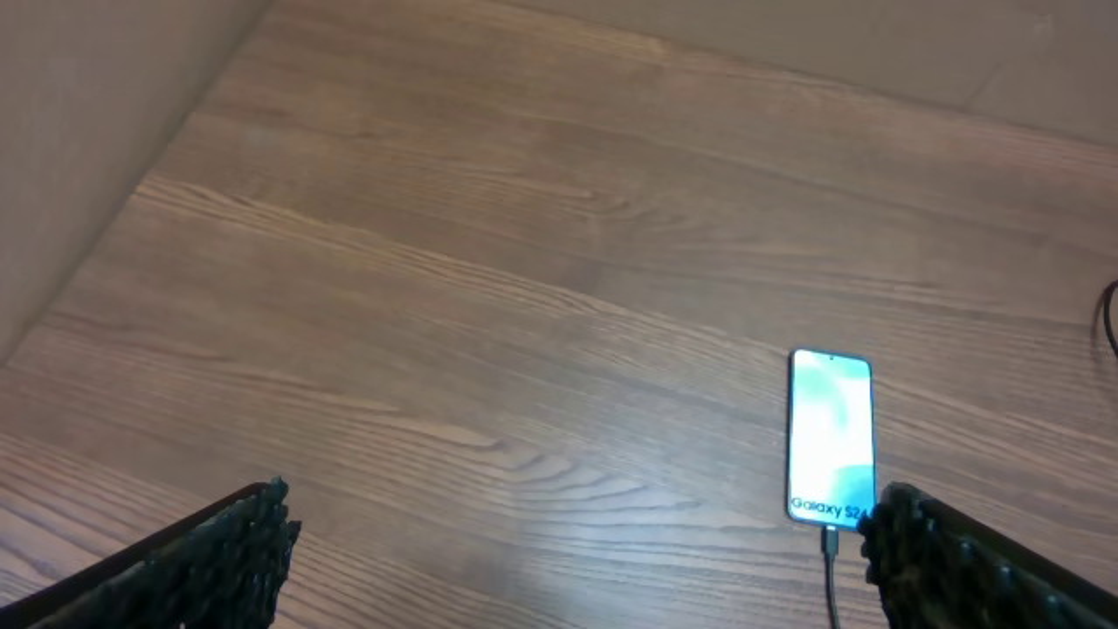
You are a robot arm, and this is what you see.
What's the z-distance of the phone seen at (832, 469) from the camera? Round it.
0.50 m.
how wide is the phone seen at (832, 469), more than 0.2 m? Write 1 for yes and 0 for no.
0
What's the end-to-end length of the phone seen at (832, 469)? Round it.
0.16 m.
